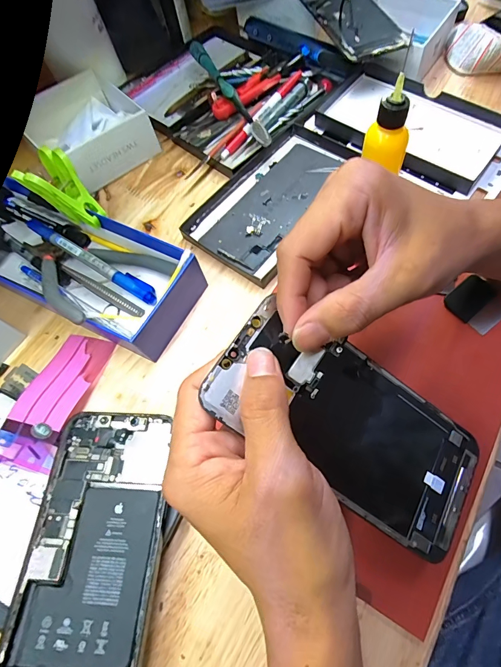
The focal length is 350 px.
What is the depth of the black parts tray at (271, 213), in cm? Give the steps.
Edges: (307, 129), (221, 262)
Real size ≈ 15.2 cm
Apparent size = √((307 − 221)² + (262 − 129)²) = 158 px
Depth = focal length × real size / apparent size = 350 × 15.2 / 158 = 33.7 cm
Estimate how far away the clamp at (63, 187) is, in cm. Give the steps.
Edges: (18, 171), (97, 228)
Real size ≈ 7.7 cm
Apparent size = √((97 − 18)² + (228 − 171)²) = 97 px
Depth = focal length × real size / apparent size = 350 × 7.7 / 97 = 27.8 cm
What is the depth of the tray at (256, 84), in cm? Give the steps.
Edges: (122, 89), (341, 78)
Real size ≈ 24.6 cm
Apparent size = √((341 − 122)² + (89 − 78)²) = 219 px
Depth = focal length × real size / apparent size = 350 × 24.6 / 219 = 39.3 cm
